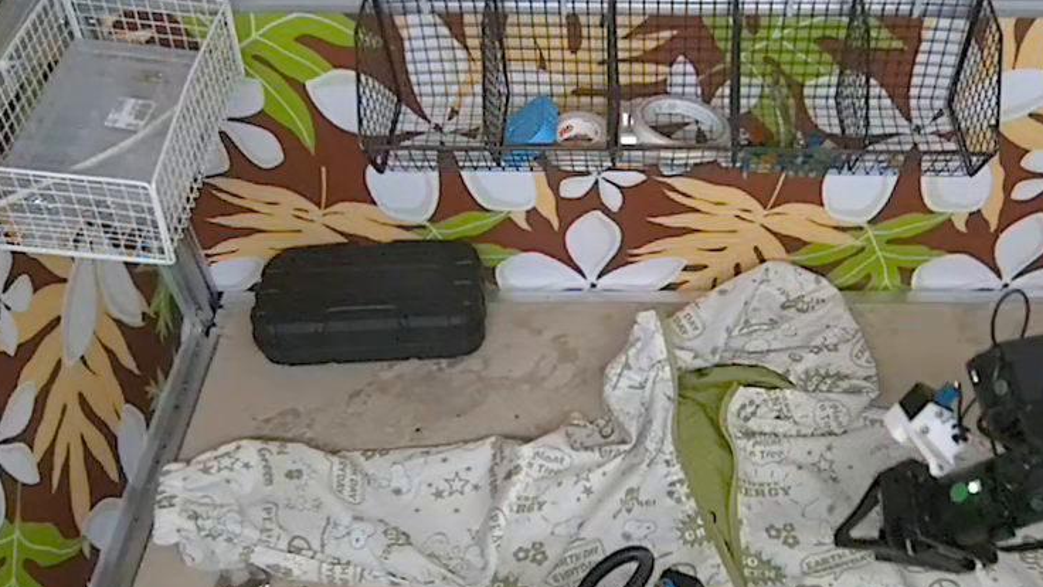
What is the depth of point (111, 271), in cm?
107.4
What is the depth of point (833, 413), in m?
1.09
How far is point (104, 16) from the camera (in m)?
0.95
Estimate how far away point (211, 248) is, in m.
1.22
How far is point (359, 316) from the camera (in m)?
1.13
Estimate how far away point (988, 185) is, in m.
1.16
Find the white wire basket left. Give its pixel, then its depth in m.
(94, 122), 0.873 m
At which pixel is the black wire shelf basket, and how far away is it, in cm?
(529, 54), 97.7 cm
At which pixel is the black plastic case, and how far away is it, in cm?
(313, 302), 116.1 cm
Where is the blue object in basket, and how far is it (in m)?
(539, 122), 0.944 m
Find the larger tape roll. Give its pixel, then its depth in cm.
(676, 121), 100.2 cm
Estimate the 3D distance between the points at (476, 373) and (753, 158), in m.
0.41
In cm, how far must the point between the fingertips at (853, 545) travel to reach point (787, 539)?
15.6
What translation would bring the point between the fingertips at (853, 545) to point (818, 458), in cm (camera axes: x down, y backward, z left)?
-6.2, -19.9, -0.3
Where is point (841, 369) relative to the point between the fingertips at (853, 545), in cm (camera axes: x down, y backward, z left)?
-15.6, -24.7, -3.6
